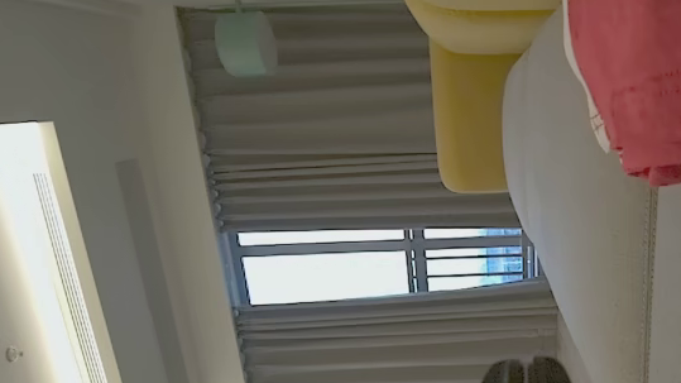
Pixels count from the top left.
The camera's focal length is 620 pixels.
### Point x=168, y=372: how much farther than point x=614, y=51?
3.69 m

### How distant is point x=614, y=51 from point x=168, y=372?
4.01 m

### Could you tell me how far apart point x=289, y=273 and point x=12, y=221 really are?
1.58 m

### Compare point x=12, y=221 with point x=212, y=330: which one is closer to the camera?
point x=12, y=221

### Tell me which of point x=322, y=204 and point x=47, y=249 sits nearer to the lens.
point x=47, y=249

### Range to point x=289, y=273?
4.22 m

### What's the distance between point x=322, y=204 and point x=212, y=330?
1.05 m

